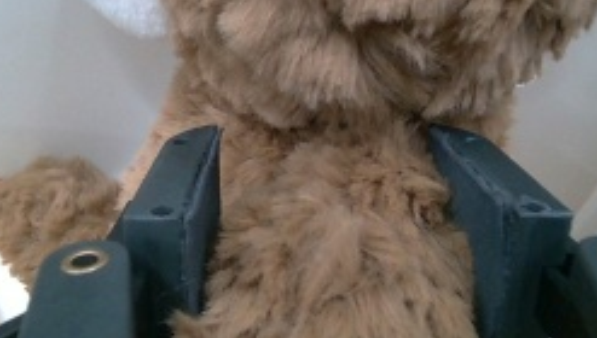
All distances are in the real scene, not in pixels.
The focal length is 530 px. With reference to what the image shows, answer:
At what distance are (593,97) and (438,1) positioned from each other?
148 millimetres

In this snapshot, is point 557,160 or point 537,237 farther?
point 557,160

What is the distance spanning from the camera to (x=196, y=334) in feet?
0.253

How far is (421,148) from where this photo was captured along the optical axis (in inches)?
3.85

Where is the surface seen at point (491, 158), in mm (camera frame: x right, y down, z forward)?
(32, -2, 88)

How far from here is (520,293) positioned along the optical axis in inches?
3.04

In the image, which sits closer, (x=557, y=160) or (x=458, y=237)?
(x=458, y=237)

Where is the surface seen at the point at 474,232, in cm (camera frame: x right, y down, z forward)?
(2.7, 1.0, 8.4)

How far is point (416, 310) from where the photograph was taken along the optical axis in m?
0.079

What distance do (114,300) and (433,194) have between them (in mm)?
54

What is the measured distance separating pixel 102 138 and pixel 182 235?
0.189 m

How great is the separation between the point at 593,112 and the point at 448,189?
0.141 metres

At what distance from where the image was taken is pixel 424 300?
0.080 m

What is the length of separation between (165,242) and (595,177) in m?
0.186

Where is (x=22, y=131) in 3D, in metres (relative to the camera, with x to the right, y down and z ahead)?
(-0.114, -0.016, 0.213)

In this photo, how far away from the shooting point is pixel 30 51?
195 millimetres

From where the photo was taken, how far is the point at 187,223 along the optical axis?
0.073 metres

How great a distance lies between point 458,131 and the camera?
0.097m

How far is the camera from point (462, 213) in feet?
0.287
